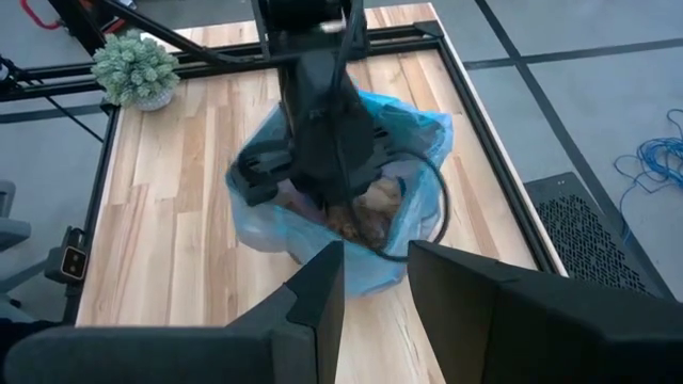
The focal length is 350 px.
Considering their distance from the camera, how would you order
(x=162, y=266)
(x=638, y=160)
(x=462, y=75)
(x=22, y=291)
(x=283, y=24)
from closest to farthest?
1. (x=283, y=24)
2. (x=162, y=266)
3. (x=462, y=75)
4. (x=22, y=291)
5. (x=638, y=160)

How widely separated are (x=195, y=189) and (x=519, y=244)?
0.577 m

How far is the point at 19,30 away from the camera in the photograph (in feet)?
7.167

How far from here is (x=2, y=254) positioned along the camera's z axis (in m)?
1.483

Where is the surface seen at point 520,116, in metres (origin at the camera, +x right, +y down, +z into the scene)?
(0.957, -0.419, 1.858)

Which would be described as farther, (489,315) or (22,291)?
(22,291)

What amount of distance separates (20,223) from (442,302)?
1.409m

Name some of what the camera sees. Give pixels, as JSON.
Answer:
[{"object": "light-blue bag", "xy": [416, 127]}]

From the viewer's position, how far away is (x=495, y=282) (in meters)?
0.062

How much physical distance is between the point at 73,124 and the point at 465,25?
7.997 feet

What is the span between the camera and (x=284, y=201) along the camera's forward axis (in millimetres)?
382

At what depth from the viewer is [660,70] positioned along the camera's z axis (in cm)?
205.1

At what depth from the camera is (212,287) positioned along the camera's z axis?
54.5 cm

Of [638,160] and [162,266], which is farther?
[638,160]

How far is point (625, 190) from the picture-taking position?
1.620 m

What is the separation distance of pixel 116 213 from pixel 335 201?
479 mm

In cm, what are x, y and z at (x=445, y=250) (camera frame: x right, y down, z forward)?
(2.7, 1.5, 9.2)

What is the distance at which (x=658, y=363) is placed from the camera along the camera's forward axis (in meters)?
0.036
